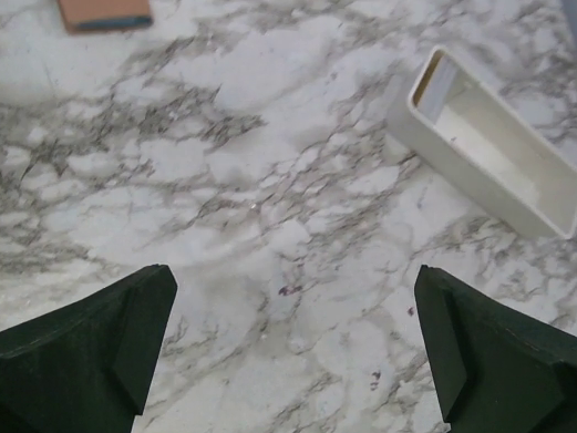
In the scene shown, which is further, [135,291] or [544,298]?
[544,298]

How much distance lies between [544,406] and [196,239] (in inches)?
14.04

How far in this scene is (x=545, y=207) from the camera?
0.550m

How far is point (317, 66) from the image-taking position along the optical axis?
1.576 ft

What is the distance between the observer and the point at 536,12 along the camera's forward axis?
2.117 ft

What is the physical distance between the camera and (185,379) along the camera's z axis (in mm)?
379

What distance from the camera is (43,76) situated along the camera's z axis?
14.83 inches

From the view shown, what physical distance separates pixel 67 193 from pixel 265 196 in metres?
0.173

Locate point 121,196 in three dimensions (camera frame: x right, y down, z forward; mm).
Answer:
(-145, -17, 384)

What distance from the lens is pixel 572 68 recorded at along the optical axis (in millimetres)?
657

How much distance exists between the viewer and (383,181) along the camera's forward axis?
48.8 centimetres

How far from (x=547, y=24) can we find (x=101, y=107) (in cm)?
65.6

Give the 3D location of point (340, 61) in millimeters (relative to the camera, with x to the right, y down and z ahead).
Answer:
(60, -177, 493)

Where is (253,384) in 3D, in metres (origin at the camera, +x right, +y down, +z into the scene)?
(-0.032, 0.155, 0.399)

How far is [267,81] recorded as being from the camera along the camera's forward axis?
1.491ft

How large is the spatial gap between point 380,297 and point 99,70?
351 millimetres

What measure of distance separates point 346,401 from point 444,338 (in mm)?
343

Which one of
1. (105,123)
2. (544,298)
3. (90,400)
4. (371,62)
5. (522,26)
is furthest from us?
(522,26)

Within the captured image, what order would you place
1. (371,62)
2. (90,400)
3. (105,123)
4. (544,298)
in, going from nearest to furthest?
(90,400)
(105,123)
(371,62)
(544,298)

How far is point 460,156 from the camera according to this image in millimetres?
467

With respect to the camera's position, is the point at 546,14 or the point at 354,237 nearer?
the point at 354,237

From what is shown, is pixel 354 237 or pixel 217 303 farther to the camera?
pixel 354 237

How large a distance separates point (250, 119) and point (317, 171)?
0.087 m
